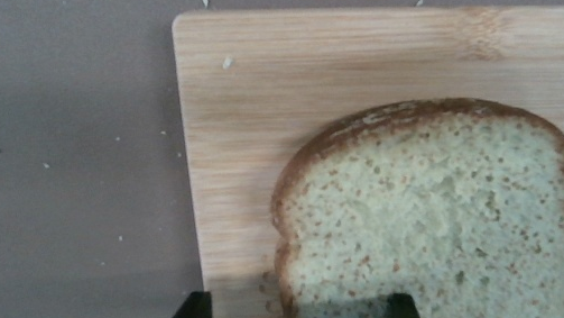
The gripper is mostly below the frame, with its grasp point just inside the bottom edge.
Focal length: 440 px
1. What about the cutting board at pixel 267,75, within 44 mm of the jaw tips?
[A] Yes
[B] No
B
